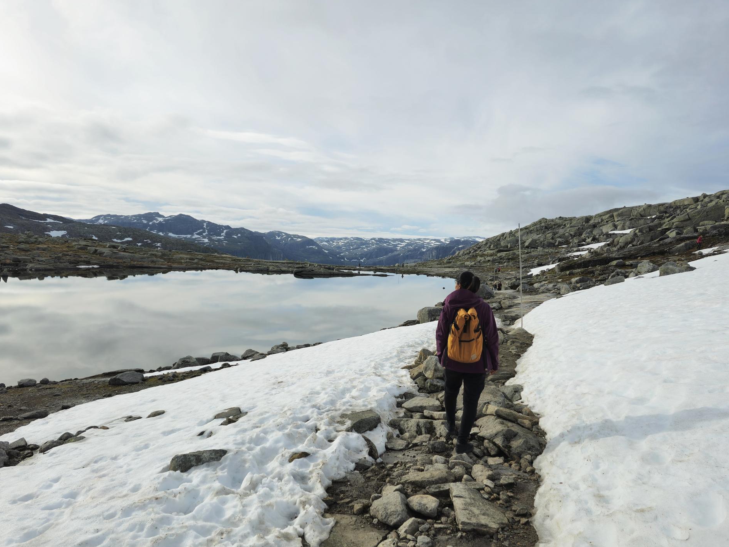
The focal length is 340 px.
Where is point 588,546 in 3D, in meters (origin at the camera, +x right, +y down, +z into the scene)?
(2.66, 3.25, 4.05)

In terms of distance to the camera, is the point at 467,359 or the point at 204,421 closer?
the point at 467,359

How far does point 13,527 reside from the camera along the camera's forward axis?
4.66 meters

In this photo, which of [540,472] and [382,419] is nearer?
[540,472]

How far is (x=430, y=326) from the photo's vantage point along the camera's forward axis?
748 inches

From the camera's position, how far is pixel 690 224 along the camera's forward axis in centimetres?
5799

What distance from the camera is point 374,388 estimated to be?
33.0ft

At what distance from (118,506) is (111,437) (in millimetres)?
4109

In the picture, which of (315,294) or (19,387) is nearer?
(19,387)

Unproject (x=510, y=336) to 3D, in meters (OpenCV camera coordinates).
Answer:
(6.58, 2.87, 15.23)

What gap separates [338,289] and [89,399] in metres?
63.1

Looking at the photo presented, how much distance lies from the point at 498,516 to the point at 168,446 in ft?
21.5

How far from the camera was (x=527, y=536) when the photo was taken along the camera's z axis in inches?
182

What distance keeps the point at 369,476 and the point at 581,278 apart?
36.7m

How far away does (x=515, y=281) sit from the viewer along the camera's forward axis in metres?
45.8

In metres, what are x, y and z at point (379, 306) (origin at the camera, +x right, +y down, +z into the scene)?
(2.31, 5.32, 53.28)

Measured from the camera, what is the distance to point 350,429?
7.54 meters

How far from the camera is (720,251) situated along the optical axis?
31.1 meters

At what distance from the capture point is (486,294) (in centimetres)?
3400

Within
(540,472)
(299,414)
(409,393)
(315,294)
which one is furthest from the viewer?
(315,294)

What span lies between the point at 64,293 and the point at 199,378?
174 ft

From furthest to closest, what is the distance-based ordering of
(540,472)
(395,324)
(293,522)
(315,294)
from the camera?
(315,294), (395,324), (540,472), (293,522)

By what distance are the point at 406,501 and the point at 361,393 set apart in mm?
4442
